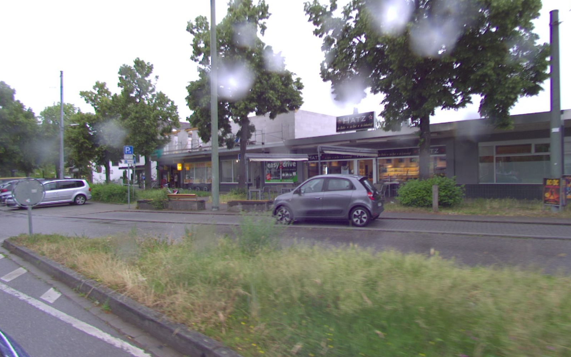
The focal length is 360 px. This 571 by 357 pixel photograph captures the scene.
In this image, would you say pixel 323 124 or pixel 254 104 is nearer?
pixel 254 104

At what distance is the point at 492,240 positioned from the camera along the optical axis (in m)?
7.89

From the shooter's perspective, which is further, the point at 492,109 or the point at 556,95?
the point at 492,109

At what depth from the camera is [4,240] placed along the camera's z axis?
343 inches

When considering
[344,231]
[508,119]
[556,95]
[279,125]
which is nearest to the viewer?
[344,231]

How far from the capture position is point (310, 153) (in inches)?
1019

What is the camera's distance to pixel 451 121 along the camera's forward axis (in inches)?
697

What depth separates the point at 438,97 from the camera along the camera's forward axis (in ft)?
42.5

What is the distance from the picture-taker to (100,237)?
997 centimetres

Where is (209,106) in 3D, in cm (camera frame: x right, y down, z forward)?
(-416, -388, 1967)

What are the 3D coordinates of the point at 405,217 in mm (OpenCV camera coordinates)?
(3960, 1264, 11663)

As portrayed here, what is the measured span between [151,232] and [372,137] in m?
14.2

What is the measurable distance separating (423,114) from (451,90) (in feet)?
4.64

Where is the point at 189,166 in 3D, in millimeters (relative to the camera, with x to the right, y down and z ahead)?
(-9962, -1168, 37418)

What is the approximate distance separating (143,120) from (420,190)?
2266cm

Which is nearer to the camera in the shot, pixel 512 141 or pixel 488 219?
pixel 488 219

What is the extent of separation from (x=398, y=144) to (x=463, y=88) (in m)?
8.91

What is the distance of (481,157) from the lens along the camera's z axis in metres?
18.3

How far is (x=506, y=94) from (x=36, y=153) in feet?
184

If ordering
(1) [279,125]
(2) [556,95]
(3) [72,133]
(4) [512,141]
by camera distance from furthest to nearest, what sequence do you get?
1. (3) [72,133]
2. (1) [279,125]
3. (4) [512,141]
4. (2) [556,95]

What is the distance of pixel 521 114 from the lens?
1564 centimetres

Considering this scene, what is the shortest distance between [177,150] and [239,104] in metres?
20.7

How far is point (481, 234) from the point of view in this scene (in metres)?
8.55
